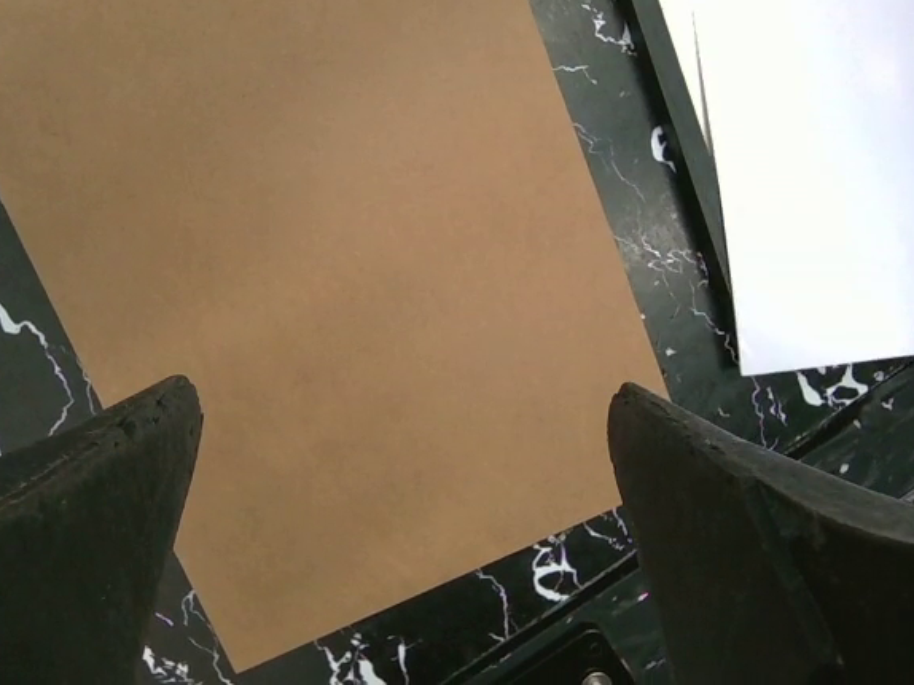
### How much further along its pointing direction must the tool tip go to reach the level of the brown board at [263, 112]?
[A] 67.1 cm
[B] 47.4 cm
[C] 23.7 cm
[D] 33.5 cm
C

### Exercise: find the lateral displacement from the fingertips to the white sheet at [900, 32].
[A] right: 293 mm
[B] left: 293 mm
A

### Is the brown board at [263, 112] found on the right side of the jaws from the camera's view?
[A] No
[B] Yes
A

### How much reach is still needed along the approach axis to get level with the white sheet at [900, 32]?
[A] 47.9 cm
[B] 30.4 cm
B

